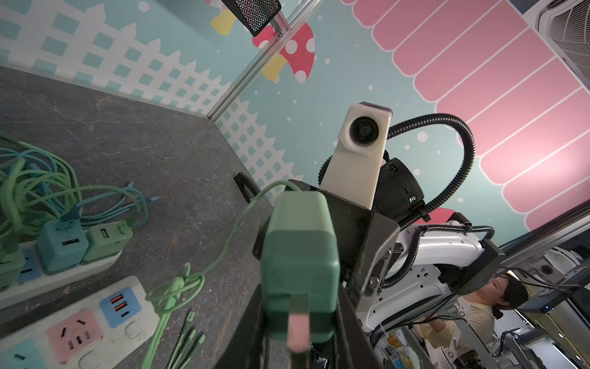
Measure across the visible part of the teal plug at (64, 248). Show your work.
Real span ≈ 5.3 cm
Opposite edges: (56, 219), (70, 267)
Span in pixels = √((70 - 56)² + (267 - 219)²) = 50 px
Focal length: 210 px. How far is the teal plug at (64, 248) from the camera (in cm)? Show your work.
Distance = focal length × real span / span in pixels = 210 × 5.3 / 50 = 22.3 cm
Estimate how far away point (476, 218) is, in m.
0.65
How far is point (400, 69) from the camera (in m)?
0.69
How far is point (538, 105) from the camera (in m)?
0.59
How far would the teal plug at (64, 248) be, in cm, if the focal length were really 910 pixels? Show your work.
Distance = focal length × real span / span in pixels = 910 × 5.3 / 50 = 96.5 cm
